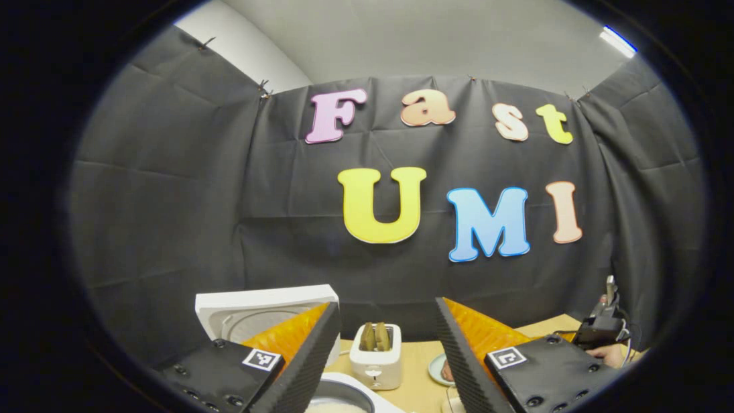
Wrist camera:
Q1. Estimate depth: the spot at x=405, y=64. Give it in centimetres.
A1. 204.9 centimetres

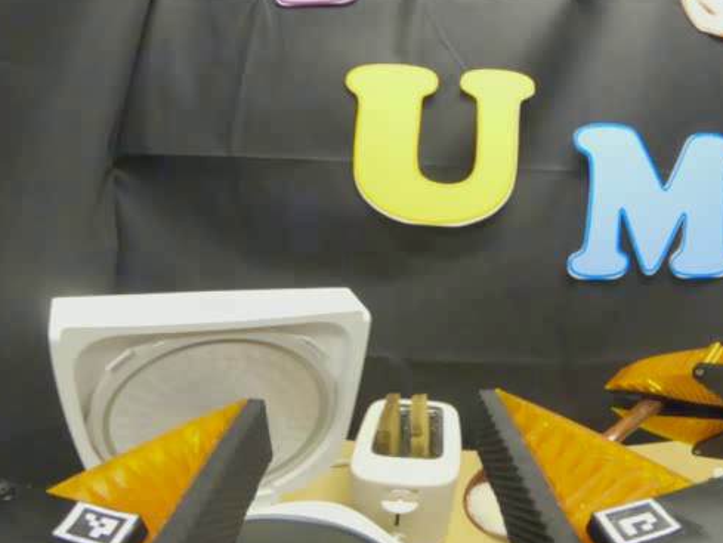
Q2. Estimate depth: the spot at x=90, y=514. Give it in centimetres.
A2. 7.6 centimetres

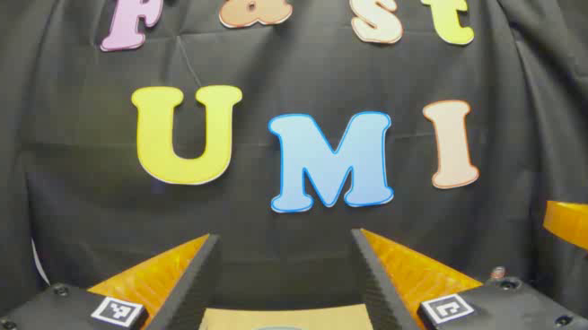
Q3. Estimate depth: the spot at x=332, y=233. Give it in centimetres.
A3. 83.2 centimetres

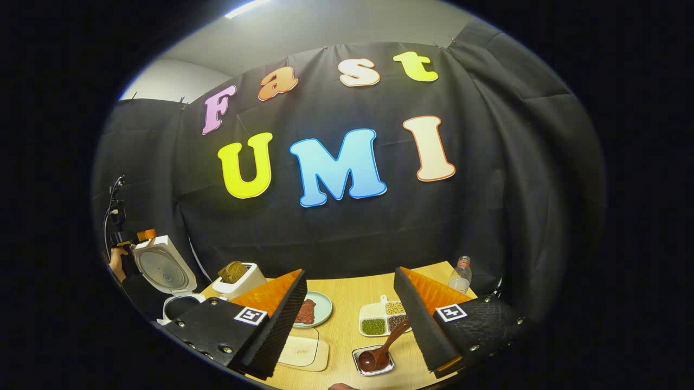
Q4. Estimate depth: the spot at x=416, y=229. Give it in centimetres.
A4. 65.8 centimetres

